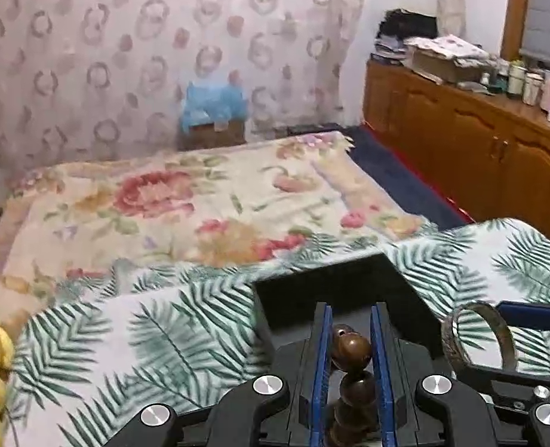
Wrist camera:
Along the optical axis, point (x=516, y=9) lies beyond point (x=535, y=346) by 111 cm.
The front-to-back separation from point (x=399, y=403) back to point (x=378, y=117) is 210 cm.
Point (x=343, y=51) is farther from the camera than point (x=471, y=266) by 165 cm.
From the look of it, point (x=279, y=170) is 127 cm from the camera.
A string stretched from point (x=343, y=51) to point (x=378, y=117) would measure 47 cm.
